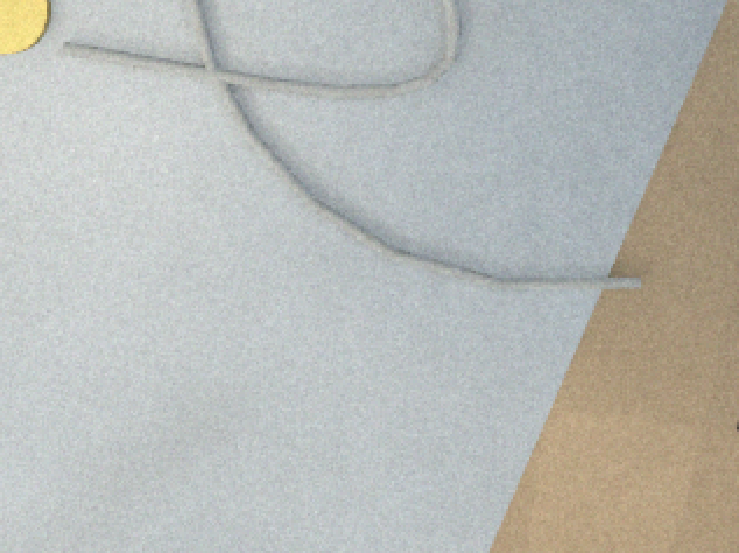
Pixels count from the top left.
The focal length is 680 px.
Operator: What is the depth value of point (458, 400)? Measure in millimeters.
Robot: Estimated at 208 millimeters.
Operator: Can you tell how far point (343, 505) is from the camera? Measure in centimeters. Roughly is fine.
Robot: It's roughly 22 centimeters from the lens.
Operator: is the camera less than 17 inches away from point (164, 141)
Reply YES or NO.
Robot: YES
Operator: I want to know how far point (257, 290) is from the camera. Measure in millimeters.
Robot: 197 millimeters.
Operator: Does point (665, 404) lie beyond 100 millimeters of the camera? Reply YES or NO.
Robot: YES
